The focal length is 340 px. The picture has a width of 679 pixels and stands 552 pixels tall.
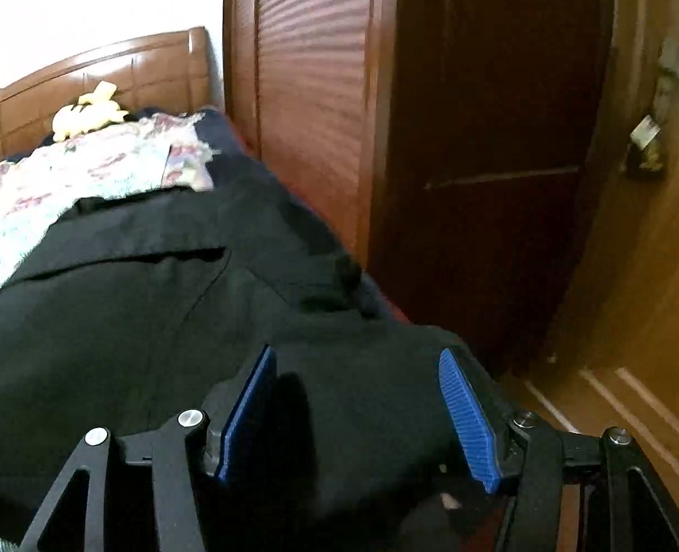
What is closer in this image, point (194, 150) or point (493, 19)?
point (493, 19)

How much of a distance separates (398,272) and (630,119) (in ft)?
1.965

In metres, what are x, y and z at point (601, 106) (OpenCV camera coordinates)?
(0.566, -0.362, 0.556)

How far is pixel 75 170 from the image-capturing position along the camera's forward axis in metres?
1.107

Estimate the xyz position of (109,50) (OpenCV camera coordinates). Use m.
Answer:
(-1.243, -1.162, 1.316)

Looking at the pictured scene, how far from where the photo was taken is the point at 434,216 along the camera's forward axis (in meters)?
0.559

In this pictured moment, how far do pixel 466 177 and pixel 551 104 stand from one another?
26.0 cm

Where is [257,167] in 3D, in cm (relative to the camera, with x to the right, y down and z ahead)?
(-18.7, -24.4, 77.3)

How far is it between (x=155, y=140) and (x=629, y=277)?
162.7 cm

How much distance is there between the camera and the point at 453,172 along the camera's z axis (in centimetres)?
52.7

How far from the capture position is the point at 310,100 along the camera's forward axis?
623 mm

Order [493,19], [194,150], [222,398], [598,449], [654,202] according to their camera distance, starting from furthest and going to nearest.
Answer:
[194,150], [654,202], [493,19], [222,398], [598,449]

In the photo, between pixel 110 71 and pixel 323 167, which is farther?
pixel 110 71

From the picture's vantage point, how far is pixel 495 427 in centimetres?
7.8

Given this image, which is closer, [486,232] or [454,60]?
[454,60]

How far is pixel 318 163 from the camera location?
2.181 ft

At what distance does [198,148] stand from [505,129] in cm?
78.3

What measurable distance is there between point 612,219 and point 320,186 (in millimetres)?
663

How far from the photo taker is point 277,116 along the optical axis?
2.755 ft

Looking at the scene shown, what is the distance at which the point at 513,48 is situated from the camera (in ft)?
1.445

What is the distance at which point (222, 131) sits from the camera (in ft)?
3.936

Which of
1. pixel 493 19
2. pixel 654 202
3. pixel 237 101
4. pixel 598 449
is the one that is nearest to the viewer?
pixel 598 449

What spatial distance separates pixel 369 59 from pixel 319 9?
0.683 feet
